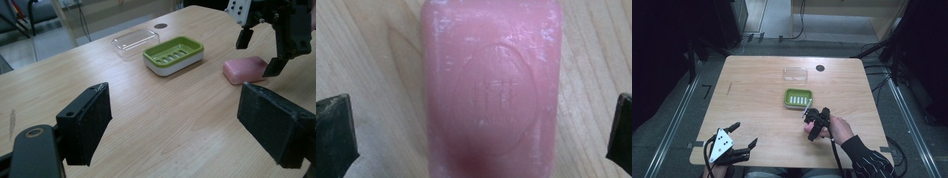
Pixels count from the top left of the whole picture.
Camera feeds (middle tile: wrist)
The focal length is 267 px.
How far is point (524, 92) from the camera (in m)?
0.10
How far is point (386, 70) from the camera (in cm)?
12.1
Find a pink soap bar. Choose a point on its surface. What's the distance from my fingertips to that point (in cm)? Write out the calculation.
Where the fingertips would meet: pixel (488, 111), depth ≈ 11.2 cm
Pink soap bar: pixel (490, 90), depth ≈ 9.7 cm
Forward = object depth − fingertip depth = 9.7 − 11.2 = -1.5 cm
Right of the fingertips ≈ 0.0 cm
Down from the fingertips ≈ -0.8 cm
Straight-line distance = √(forward² + right² + down²) = √((-1.5)² + 0.0² + (-0.8)²) = 1.7 cm
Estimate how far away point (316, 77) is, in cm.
12.1
